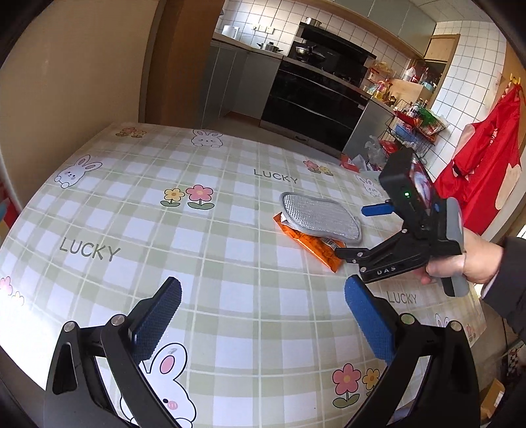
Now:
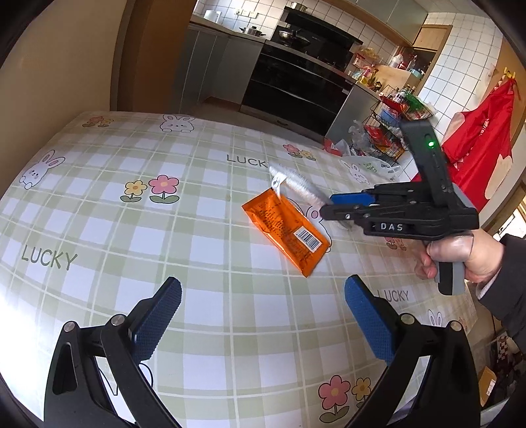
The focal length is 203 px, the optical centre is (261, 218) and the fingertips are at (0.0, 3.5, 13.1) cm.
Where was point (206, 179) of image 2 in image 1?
[236, 190]
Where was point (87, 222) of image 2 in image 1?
[129, 221]
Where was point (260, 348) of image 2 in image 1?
[283, 334]
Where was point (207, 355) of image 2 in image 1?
[238, 337]
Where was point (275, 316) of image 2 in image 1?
[297, 307]
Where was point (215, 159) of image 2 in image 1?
[244, 172]
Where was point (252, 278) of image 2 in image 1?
[278, 275]
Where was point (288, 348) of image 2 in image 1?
[307, 335]
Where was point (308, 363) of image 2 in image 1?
[324, 350]
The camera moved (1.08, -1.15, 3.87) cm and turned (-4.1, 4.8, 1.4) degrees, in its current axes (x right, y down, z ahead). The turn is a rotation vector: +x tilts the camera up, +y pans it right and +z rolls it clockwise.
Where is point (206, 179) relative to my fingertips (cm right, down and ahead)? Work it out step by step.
Match in image 1: (236, 190)
Lens distortion: too large to triangulate
Depth ≈ 27.5 cm
Right of the camera ≈ -7.8 cm
Down from the camera ≈ -5.5 cm
From the fingertips = (right, down, depth) − fingertips = (-7.8, -5.5, 27.5) − (0.0, 3.5, 13.1) = (-7.8, -9.0, 14.4) cm
Would the fingertips close on that exact spot? no
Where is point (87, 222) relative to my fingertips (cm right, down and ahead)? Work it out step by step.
Match in image 1: (129, 221)
Lens distortion: too large to triangulate
Depth ≈ 16.6 cm
Right of the camera ≈ -19.8 cm
Down from the camera ≈ 0.4 cm
From the fingertips = (right, down, depth) − fingertips = (-19.8, 0.4, 16.6) − (0.0, 3.5, 13.1) = (-19.8, -3.1, 3.5) cm
Would the fingertips close on that exact spot? no
